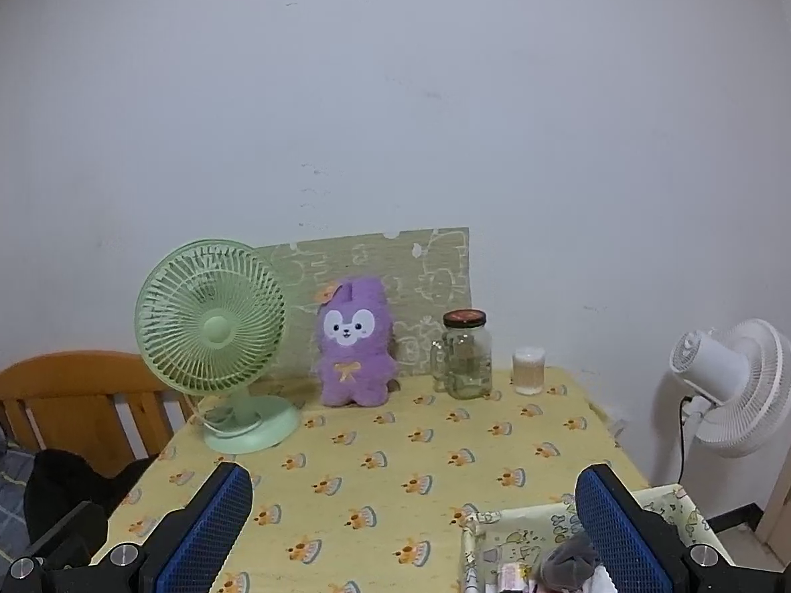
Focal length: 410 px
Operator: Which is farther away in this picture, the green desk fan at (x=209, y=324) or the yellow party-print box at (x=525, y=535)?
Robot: green desk fan
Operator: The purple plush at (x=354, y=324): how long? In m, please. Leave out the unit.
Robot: 0.226
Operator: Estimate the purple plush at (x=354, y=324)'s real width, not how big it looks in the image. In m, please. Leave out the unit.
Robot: 0.123
